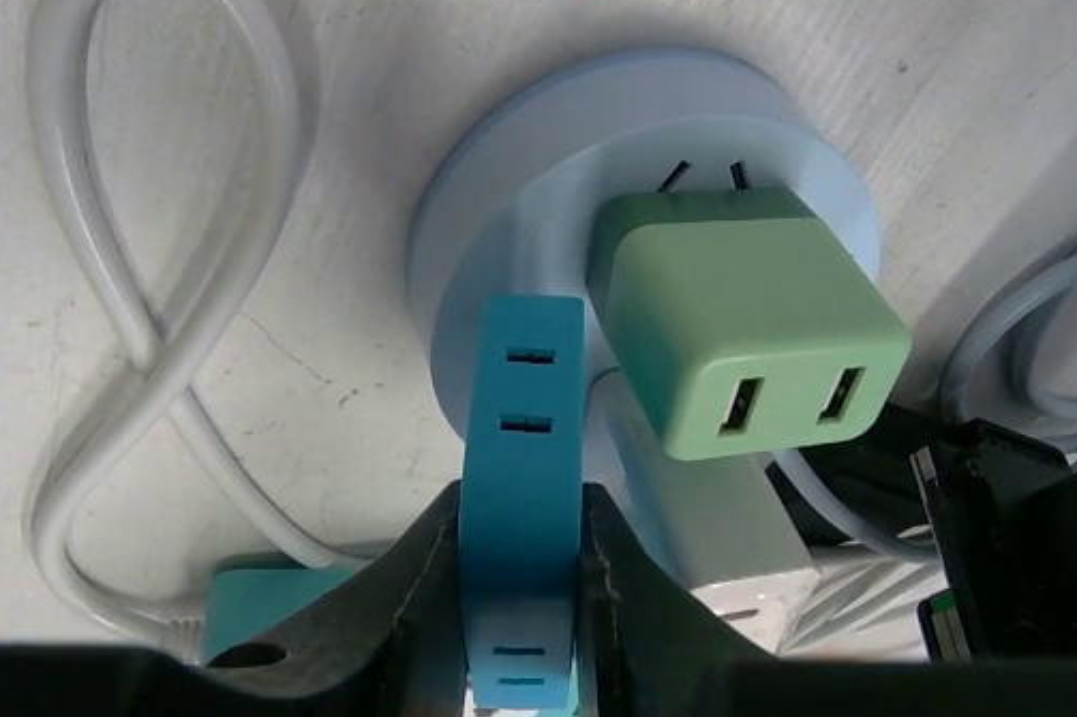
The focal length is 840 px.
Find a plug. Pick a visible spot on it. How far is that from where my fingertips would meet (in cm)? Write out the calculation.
Where the fingertips would meet: pixel (524, 489), depth ≈ 14.9 cm
Plug: pixel (756, 341), depth ≈ 13.7 cm
Forward = object depth - fingertip depth = 13.7 - 14.9 = -1.2 cm
Right of the fingertips ≈ 3.9 cm
Down from the fingertips ≈ -2.5 cm
Straight-line distance = √(forward² + right² + down²) = √((-1.2)² + 3.9² + (-2.5)²) = 4.8 cm
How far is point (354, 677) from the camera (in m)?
0.061
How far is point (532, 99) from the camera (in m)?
0.161
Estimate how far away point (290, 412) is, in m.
0.207
